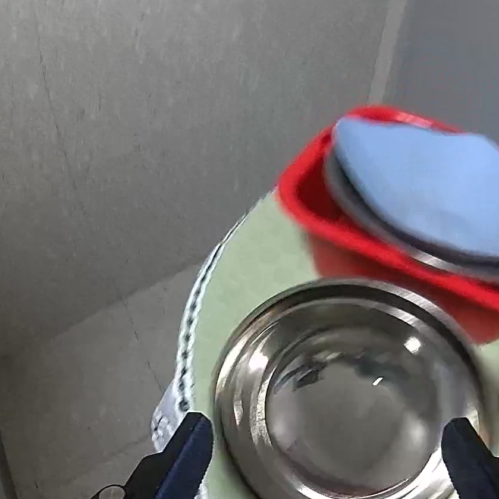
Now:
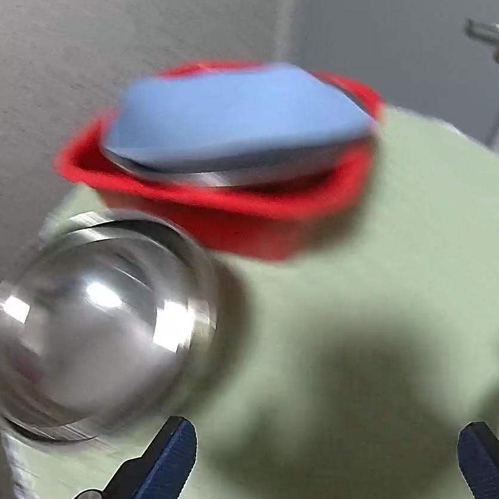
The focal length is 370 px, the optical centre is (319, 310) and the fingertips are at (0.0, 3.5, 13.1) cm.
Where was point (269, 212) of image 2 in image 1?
out of view
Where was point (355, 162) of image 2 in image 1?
out of view
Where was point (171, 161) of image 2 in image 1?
[428, 241]
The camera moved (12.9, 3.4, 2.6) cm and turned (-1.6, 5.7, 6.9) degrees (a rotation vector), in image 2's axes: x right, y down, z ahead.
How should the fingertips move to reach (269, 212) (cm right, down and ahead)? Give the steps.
Same point in image 1: out of view, so can't triangulate
Estimated depth ≈ 20.3 cm
Right of the camera ≈ -2.8 cm
Down from the camera ≈ -5.6 cm
Offset = (right, down, depth) - fingertips = (-2.8, -5.6, 20.3) - (0.0, 3.5, 13.1) = (-2.8, -9.1, 7.2) cm
If I closed now, would that point be between the fingertips? no
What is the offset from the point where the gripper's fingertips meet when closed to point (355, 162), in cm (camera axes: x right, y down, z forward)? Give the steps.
Same point in image 1: out of view, so can't triangulate
Estimated depth ≈ 23.5 cm
Right of the camera ≈ 2.4 cm
Down from the camera ≈ -10.0 cm
Offset = (right, down, depth) - fingertips = (2.4, -10.0, 23.5) - (0.0, 3.5, 13.1) = (2.4, -13.5, 10.4) cm
If I closed now, would that point be between the fingertips? no
